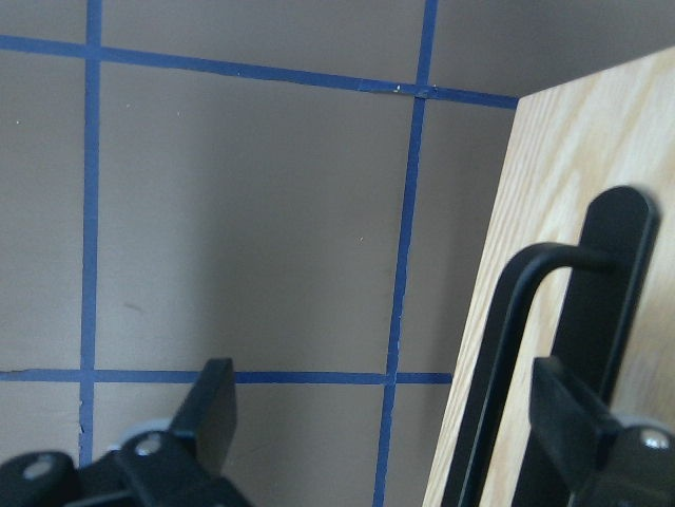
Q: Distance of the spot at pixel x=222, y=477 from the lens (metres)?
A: 0.084m
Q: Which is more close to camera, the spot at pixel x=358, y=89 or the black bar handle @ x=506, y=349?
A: the black bar handle @ x=506, y=349
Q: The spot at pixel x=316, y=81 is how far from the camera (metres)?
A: 0.374m
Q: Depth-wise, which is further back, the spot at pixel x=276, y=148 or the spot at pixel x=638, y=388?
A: the spot at pixel x=276, y=148
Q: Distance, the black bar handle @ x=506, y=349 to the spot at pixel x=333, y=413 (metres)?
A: 0.297m
